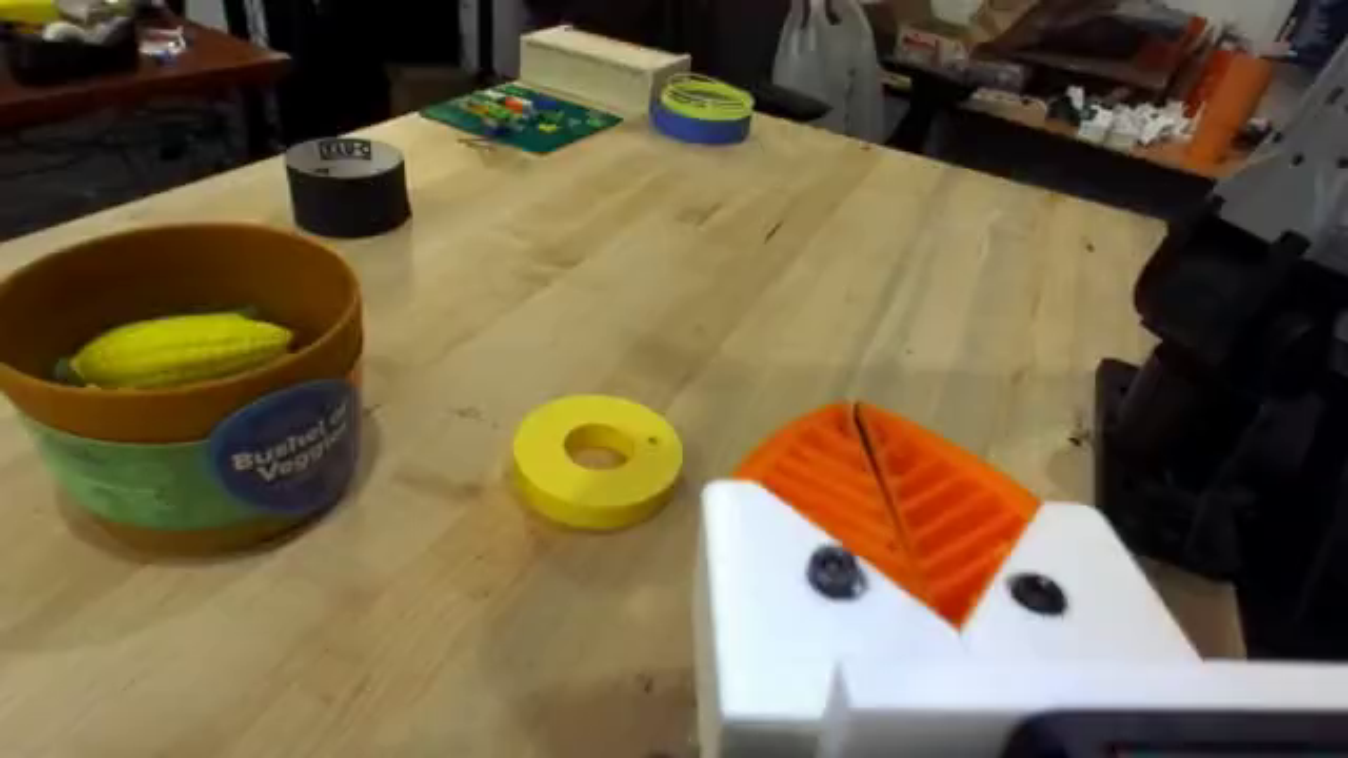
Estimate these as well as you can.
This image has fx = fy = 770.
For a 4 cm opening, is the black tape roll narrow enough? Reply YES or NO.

NO.

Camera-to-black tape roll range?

56.2 cm.

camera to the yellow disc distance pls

41.6 cm.

